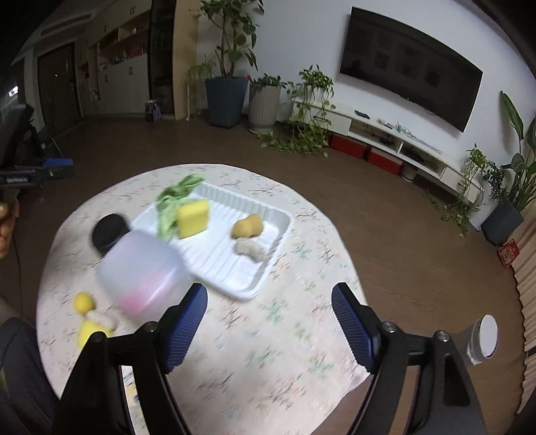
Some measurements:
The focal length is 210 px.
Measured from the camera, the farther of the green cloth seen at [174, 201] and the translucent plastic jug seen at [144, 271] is the green cloth.
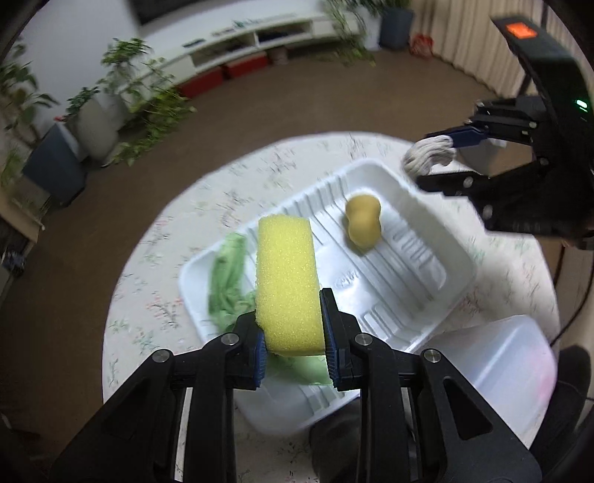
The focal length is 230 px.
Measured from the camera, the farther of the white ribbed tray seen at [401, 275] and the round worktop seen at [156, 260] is the round worktop.
